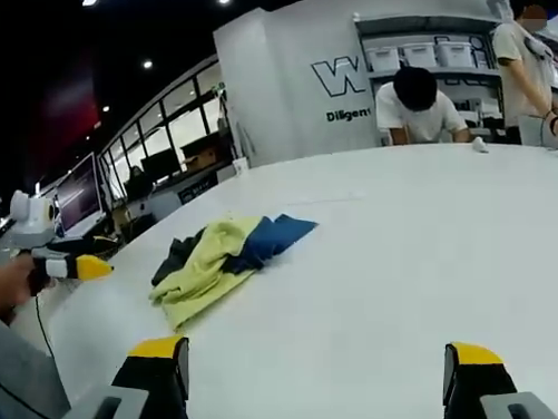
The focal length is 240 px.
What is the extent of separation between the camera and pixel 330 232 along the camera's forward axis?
0.371 m

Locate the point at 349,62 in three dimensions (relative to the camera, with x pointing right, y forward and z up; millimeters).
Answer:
(721, 2218, 1690)

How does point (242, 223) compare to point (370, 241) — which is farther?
point (242, 223)

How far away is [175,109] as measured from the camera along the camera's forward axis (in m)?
3.983

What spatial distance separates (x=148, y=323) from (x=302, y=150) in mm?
2704

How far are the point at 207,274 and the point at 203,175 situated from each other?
2358mm

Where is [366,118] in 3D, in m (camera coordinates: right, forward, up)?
(0.955, 2.397, 1.052)

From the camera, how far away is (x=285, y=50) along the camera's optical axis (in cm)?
240.8

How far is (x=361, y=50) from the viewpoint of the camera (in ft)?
6.880

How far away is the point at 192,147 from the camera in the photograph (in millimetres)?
3896

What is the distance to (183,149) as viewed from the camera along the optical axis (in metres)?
4.008

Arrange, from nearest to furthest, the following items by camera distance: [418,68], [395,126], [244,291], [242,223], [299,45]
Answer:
[244,291]
[242,223]
[418,68]
[395,126]
[299,45]

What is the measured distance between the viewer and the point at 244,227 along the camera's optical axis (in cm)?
34.9

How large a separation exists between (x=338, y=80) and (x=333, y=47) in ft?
1.431

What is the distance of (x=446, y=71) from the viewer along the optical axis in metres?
1.356

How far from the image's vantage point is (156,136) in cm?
439.8

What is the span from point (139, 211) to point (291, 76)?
2447mm

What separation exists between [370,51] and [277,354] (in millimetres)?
2267

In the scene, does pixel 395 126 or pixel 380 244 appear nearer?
pixel 380 244

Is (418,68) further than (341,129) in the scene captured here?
No

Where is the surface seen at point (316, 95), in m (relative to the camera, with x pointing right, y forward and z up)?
(0.403, 2.520, 1.353)

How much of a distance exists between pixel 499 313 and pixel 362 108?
8.759 feet

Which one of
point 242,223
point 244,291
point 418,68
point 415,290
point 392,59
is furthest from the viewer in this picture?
point 392,59
